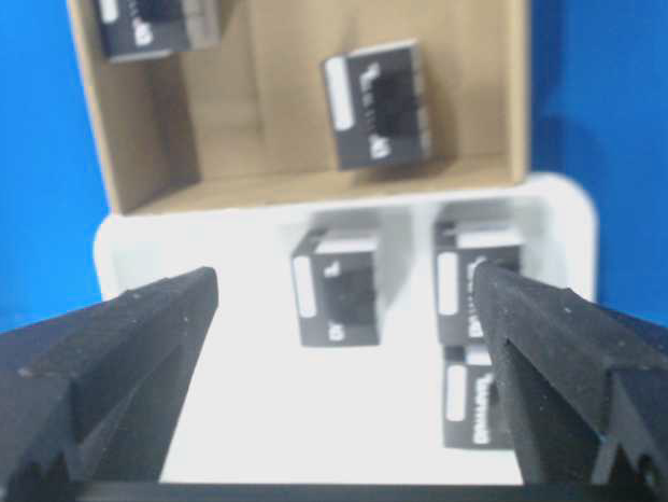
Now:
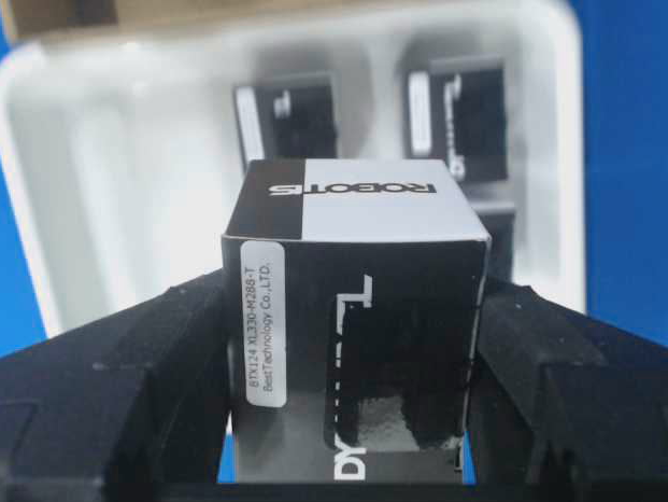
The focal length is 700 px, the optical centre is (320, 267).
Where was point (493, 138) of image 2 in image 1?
hidden
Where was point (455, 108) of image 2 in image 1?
[476, 280]
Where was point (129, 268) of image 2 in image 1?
[201, 369]
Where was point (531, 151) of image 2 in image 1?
hidden
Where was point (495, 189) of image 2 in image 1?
hidden
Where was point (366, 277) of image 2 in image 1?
out of view
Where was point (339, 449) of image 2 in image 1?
out of view
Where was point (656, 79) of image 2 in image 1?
[665, 248]
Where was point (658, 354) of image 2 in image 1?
on the gripper
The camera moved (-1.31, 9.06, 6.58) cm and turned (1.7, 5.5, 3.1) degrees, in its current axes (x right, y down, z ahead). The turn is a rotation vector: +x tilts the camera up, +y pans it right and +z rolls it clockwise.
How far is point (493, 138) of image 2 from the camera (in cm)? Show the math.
Same point in image 1: hidden, so can't triangulate
Estimated depth ≈ 33.3 cm
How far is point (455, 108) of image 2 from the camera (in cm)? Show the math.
Same point in image 1: (476, 280)
Lens distortion: small
With the camera's turn undone = (476, 280) rotated by (-1.7, -5.5, -3.1) degrees = (408, 294)
Parallax in y = 294 − 108 = 186 px
Pixels from centre = 294 − 267 = 27 px
Depth = (focal length × move down − pixels from centre × move ahead) ÷ parallax = (700 × 9.06 − 27 × 6.58) ÷ 186 = (6342 − 177.66) ÷ 186 = 6164.34 ÷ 186 = 33.1 cm
